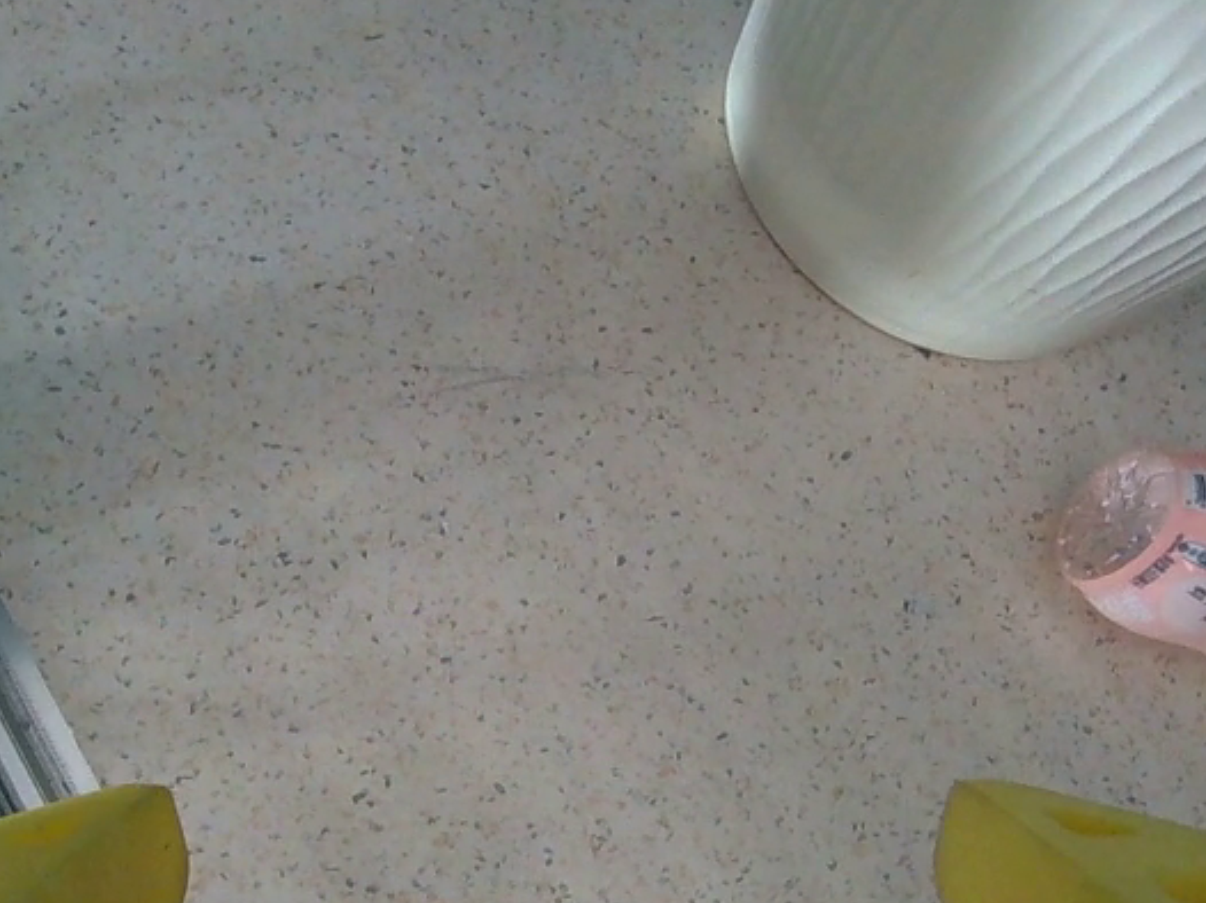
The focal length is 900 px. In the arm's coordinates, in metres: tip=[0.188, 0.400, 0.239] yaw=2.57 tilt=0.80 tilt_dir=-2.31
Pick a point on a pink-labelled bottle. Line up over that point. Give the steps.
Pink-labelled bottle: pixel (1165, 542)
Where the gripper would land: (450, 807)
Offset right in the image ≈ 0.240 m
Offset up in the image ≈ 0.083 m
Image right, in the arm's axes = (cos(yaw), sin(yaw)) = (cos(2.57), sin(2.57)) = (-0.841, 0.541)
Image up, in the arm's axes = (-sin(yaw), cos(yaw)) = (-0.541, -0.841)
Move = offset right * image right + offset up * image up = 0.240 * (-0.841, 0.541) + 0.083 * (-0.541, -0.841) = (-0.247, 0.060) m
New position = tip + move = (0.188, 0.400) + (-0.247, 0.060) = (-0.059, 0.460) m
Length of the move = sqrt((-0.247)^2 + 0.060^2) = 0.254 m
Lined up before the move (within 0.02 m)? 0.254 >= 0.02, so no
